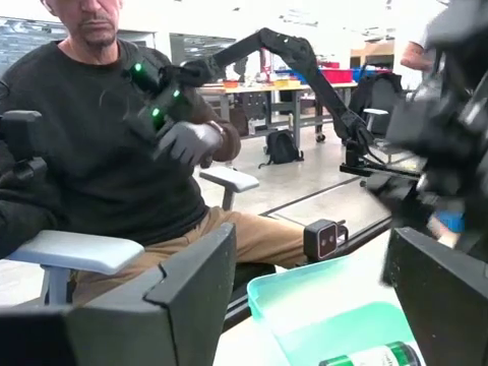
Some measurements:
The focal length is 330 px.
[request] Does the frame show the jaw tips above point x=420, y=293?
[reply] yes
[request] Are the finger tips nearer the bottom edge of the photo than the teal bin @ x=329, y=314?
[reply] no
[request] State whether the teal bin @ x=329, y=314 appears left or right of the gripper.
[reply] right
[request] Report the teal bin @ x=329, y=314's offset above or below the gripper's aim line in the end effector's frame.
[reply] down: 20.7cm
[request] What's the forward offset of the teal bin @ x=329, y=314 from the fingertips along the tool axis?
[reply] 18.9cm
